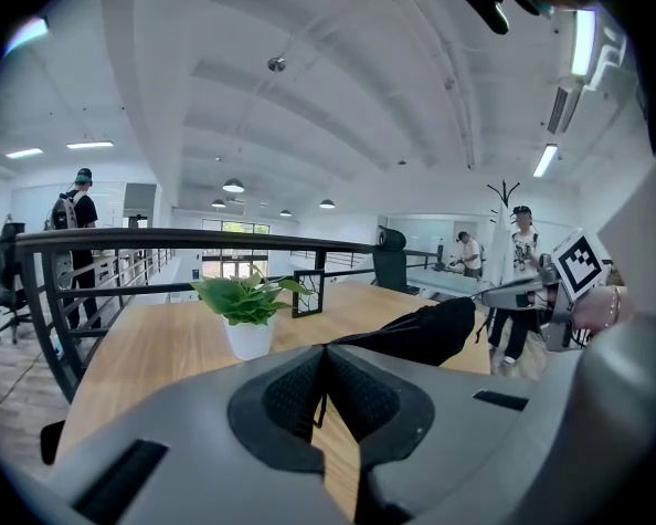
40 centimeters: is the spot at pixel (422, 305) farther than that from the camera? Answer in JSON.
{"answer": true}
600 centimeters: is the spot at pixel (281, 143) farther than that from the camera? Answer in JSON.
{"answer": false}
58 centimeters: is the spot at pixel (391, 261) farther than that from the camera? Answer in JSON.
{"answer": true}
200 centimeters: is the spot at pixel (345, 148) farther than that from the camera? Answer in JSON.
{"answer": true}
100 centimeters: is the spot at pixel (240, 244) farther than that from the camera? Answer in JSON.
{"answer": false}
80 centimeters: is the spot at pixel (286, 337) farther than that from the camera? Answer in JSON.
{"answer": false}
